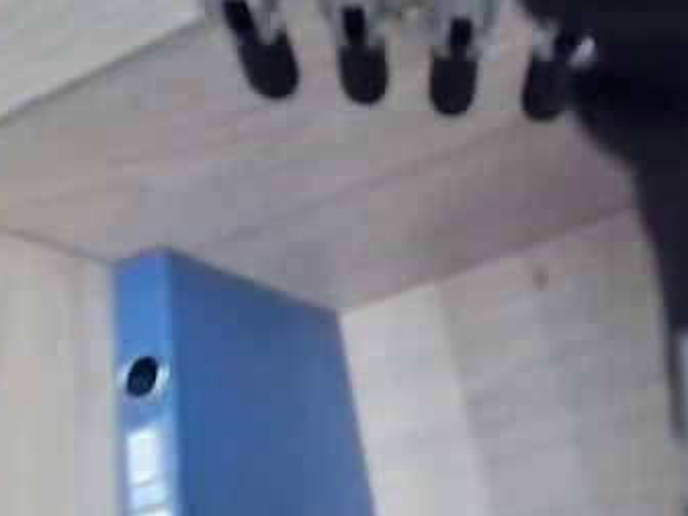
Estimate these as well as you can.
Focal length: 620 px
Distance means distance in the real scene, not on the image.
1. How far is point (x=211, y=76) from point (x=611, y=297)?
about 34.5 cm
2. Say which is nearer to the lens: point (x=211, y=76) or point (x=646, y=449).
point (x=211, y=76)
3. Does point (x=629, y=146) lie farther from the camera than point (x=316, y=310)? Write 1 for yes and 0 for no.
0
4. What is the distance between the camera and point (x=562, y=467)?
about 44.3 cm
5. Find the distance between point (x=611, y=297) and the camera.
about 45.0 cm
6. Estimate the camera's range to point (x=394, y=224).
about 38.6 cm
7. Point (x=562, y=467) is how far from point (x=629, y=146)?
about 44.0 cm
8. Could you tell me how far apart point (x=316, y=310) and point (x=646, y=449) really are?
about 27.0 cm
